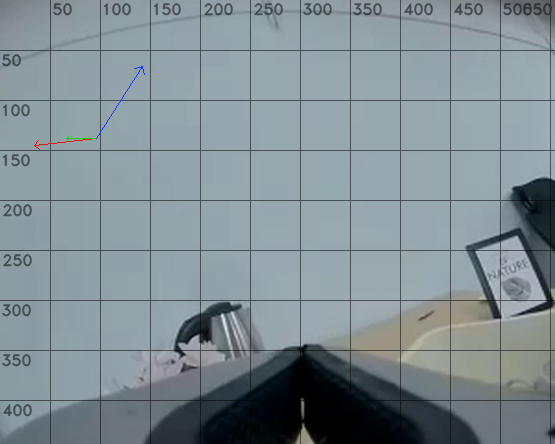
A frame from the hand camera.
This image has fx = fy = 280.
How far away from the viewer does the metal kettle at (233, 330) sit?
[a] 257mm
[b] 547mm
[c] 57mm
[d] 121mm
[b] 547mm
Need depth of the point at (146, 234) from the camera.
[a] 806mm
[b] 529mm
[a] 806mm
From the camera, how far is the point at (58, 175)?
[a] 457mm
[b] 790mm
[b] 790mm
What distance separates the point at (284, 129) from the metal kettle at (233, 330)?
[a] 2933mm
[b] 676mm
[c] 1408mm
[b] 676mm
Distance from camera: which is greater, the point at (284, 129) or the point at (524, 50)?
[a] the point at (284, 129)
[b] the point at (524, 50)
[b] the point at (524, 50)
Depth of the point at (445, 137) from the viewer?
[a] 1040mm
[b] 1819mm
[a] 1040mm
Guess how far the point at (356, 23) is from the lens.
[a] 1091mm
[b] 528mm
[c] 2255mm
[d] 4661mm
[a] 1091mm
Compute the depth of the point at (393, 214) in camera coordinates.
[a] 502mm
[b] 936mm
[b] 936mm
